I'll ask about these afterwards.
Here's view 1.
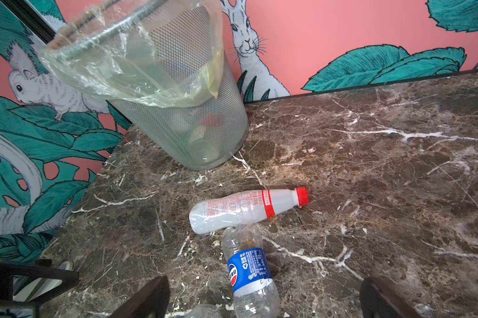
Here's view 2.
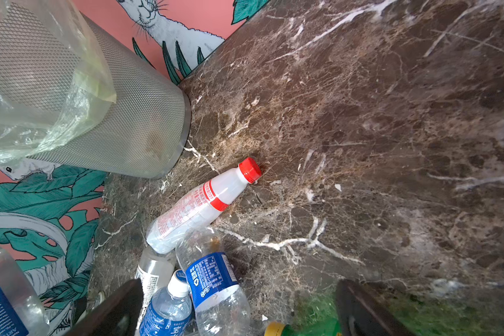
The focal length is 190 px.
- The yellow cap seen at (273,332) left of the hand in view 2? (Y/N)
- N.
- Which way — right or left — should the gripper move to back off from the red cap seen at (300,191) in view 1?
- Left.
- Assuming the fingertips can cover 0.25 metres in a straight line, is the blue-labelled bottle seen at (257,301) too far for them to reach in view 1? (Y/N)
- N.
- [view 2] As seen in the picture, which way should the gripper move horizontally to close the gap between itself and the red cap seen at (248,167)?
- Right.
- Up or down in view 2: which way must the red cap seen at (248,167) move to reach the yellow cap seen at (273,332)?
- Down.
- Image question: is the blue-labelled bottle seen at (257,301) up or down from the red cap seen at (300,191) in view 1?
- Down.
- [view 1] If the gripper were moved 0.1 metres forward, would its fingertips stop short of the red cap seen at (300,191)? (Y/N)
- Y.
